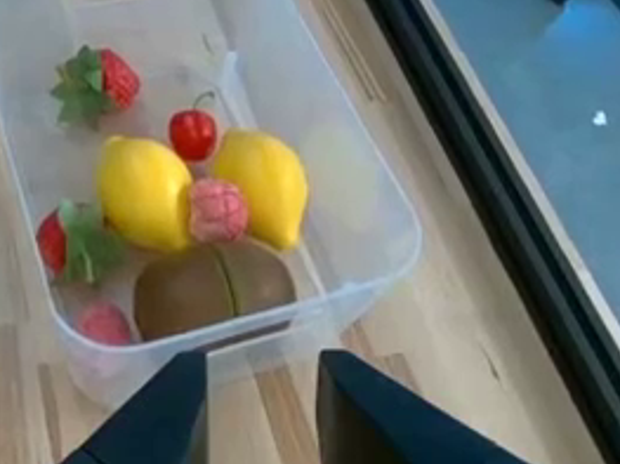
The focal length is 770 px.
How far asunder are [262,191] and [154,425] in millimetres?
258

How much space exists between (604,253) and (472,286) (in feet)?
4.152

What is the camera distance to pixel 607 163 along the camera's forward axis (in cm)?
169.1

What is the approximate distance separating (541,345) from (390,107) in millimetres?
149

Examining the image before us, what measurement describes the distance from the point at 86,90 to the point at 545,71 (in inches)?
63.12

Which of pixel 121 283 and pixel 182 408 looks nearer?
pixel 182 408

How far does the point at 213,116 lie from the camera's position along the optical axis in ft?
1.298

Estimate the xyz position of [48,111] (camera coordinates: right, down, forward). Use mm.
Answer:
(-133, -61, 376)

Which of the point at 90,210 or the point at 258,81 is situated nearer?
the point at 90,210

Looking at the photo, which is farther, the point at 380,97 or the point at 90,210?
the point at 380,97

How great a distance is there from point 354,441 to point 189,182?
0.251 meters

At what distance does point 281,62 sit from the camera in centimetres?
37.8

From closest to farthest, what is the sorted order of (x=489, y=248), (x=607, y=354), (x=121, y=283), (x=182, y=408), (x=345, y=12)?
1. (x=182, y=408)
2. (x=121, y=283)
3. (x=607, y=354)
4. (x=489, y=248)
5. (x=345, y=12)

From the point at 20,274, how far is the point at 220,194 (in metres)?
0.097

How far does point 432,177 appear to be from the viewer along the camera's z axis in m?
0.413

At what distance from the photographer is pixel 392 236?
1.060 feet

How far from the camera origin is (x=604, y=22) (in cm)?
195.0

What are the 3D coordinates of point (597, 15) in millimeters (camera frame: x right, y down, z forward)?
(676, -518, 1961)

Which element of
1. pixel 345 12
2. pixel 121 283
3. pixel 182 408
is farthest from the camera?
pixel 345 12

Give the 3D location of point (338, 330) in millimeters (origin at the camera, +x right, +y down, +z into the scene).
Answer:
(11, 42, 329)

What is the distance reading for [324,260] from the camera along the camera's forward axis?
1.196 feet

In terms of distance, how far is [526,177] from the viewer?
408mm

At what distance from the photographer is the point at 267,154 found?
339 mm
